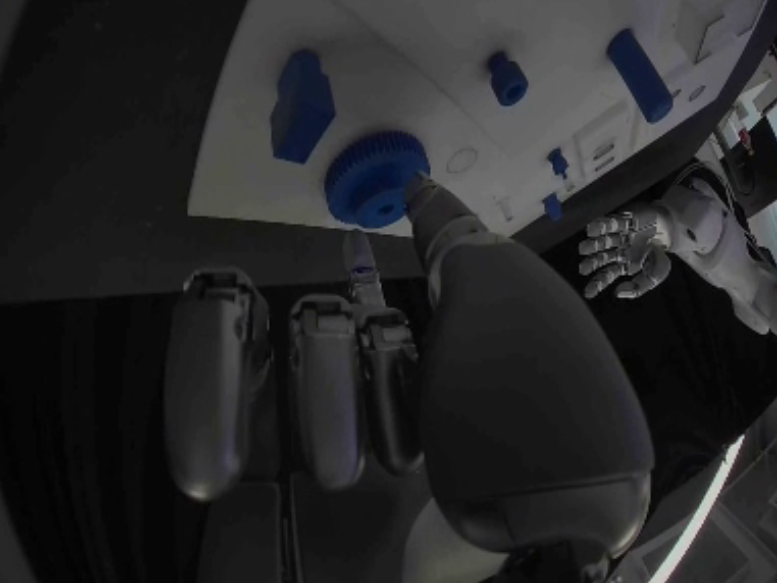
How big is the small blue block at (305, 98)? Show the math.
Physical span ≈ 3.1 cm
Edges: (292, 162), (315, 53)
Apparent span = √((315 - 292)² + (162 - 53)²) = 111 px
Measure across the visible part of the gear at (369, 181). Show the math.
Physical span ≈ 5.3 cm
Edges: (345, 222), (402, 130)
Apparent span = √((402 - 345)² + (222 - 130)²) = 108 px
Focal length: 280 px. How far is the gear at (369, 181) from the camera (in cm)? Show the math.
Depth = focal length · physical span / apparent span = 280 · 5.3 / 108 = 13.7 cm
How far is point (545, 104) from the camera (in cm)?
13.4
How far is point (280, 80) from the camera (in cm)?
8.0
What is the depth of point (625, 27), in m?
0.092
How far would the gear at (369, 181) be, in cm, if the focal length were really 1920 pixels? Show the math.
Depth = focal length · physical span / apparent span = 1920 · 5.3 / 108 = 94.2 cm
